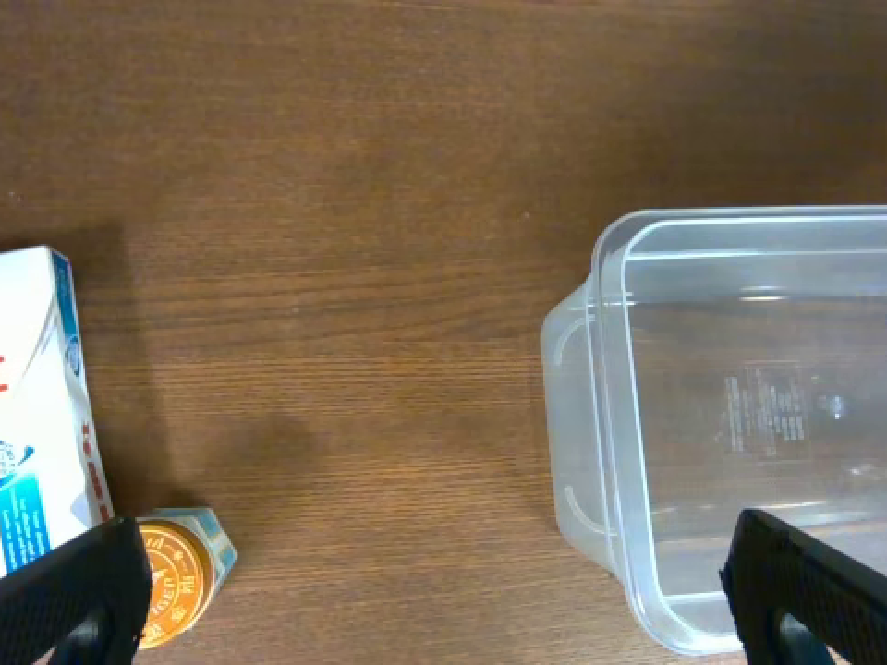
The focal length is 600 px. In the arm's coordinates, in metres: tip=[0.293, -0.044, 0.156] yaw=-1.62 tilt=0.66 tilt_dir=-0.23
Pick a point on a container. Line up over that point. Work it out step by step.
Container: pixel (788, 344)
Going straight down, the gripper lands at: (388, 485)
Error right in the image ≈ 0.197 m
Error up in the image ≈ 0.068 m
Image right, in the arm's axes = (cos(yaw), sin(yaw)) = (cos(-1.62), sin(-1.62)) = (-0.049, -0.999)
Image up, in the arm's axes = (-sin(yaw), cos(yaw)) = (0.999, -0.049)
Move = error right · image right + error up · image up = 0.197 · (-0.049, -0.999) + 0.068 · (0.999, -0.049) = (0.058, -0.200) m
New position = tip + move = (0.293, -0.044) + (0.058, -0.200) = (0.351, -0.244) m
Length of the move = √(0.058² + (-0.200)²) = 0.208 m
Lined up to begin with (within 0.02 m)? 0.208 ≥ 0.02, so no
